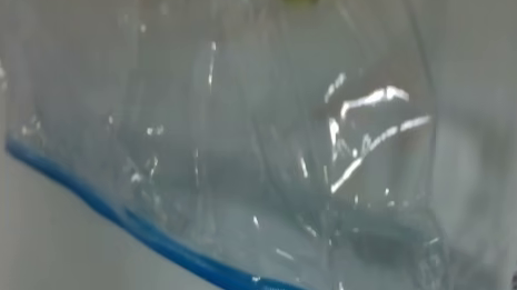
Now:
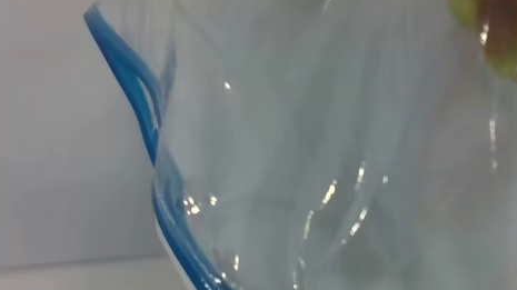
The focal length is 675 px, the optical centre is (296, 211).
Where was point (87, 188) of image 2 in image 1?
out of view
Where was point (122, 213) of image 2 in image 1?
out of view
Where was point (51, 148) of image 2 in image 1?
out of view
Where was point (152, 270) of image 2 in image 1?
out of view
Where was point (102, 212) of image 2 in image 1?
out of view
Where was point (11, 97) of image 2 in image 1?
out of view
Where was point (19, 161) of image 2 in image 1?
out of view
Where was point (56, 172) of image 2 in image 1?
out of view
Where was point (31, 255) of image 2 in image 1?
out of view
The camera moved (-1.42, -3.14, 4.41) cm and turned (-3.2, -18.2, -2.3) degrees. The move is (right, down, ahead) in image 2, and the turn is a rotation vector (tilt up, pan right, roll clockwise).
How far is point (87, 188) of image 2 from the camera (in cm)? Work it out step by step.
Same point in image 1: out of view, so can't triangulate
Depth: about 97.8 cm
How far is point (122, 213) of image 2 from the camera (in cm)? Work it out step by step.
Same point in image 1: out of view, so can't triangulate
Depth: about 103.1 cm
